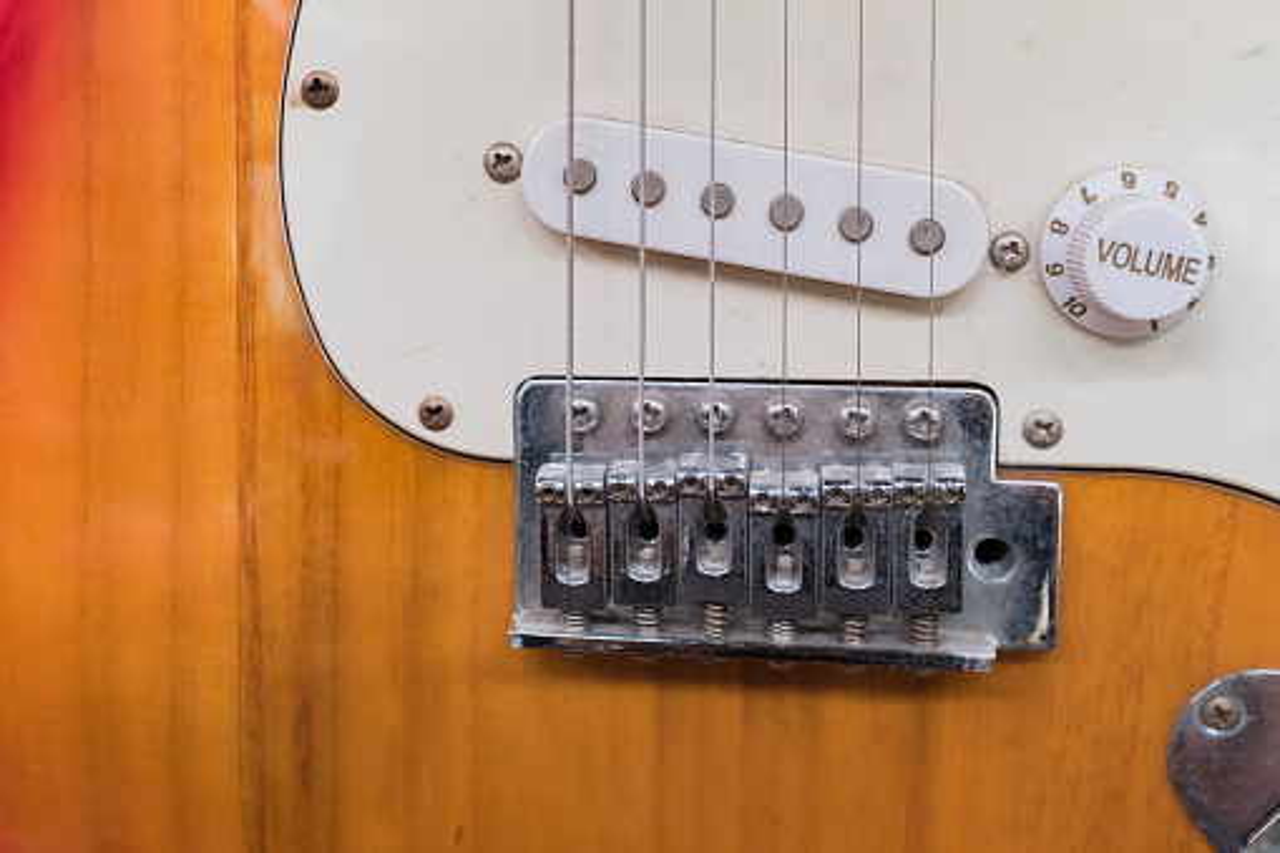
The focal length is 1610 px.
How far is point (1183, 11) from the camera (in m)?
0.23
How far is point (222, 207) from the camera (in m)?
0.25
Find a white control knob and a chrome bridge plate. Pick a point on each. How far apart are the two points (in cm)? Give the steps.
White control knob: pixel (1127, 252), depth ~ 23.2 cm
Chrome bridge plate: pixel (778, 527), depth ~ 24.6 cm
Difference across the image ~ 6.4 cm
Depth difference = 24.6 - 23.2 = 1.4 cm
Distance = sqrt(difference across the image**2 + depth difference**2) = sqrt(6.4**2 + 1.4**2) = 6.6 cm
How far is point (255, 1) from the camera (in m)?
0.25
